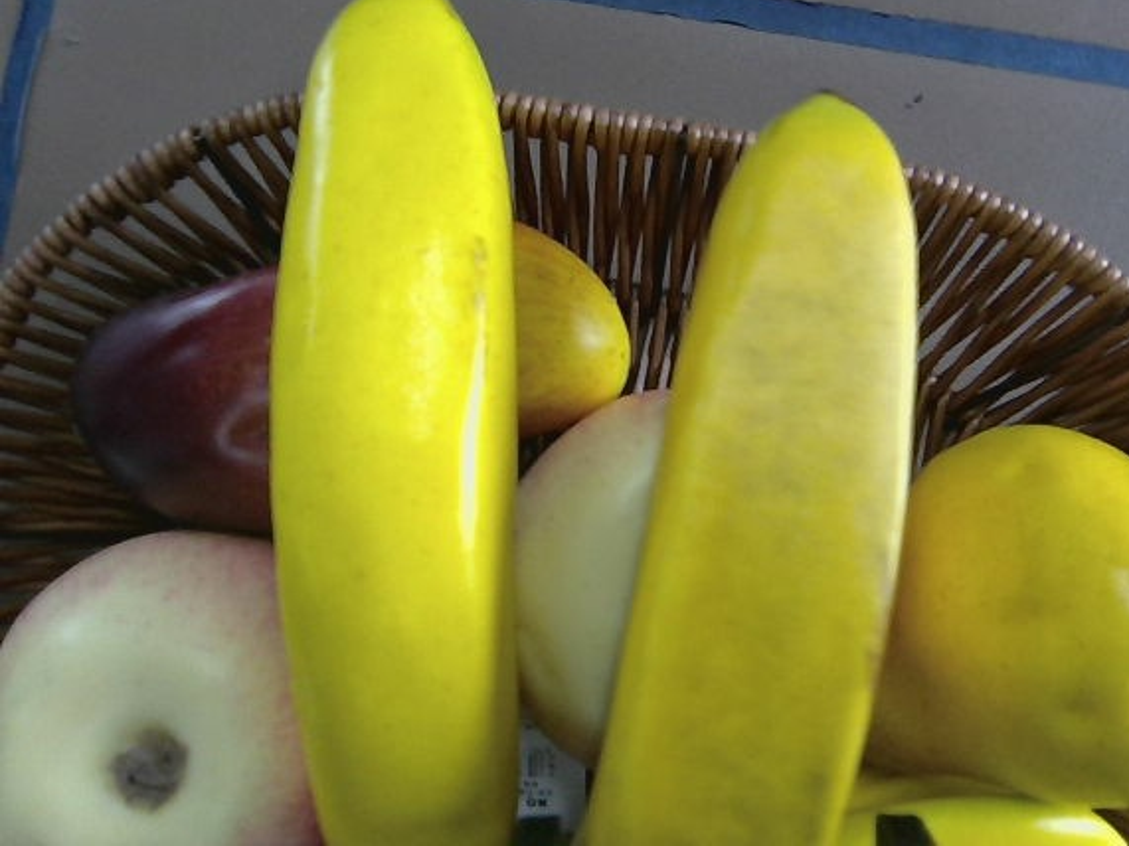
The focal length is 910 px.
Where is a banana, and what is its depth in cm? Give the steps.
Pixel: (392, 327)
Opposite edges: (271, 415), (514, 413)
Apparent size = sqrt((514 - 271)^2 + (415 - 413)^2) = 243 px
Real size: about 3.9 cm
Depth = focal length * real size / apparent size = 910 * 3.9 / 243 = 14.6 cm
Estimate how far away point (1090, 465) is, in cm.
17.5
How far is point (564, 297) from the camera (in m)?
0.196
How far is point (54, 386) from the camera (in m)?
0.217
